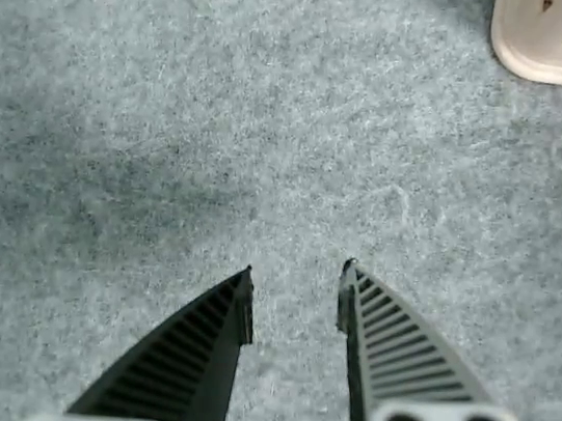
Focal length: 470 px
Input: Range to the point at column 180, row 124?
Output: approx. 17.9 cm
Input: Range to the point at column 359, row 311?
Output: approx. 10.8 cm
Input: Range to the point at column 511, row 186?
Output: approx. 16.7 cm
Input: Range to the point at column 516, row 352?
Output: approx. 16.7 cm
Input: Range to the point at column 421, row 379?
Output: approx. 8.6 cm
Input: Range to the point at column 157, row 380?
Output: approx. 9.0 cm
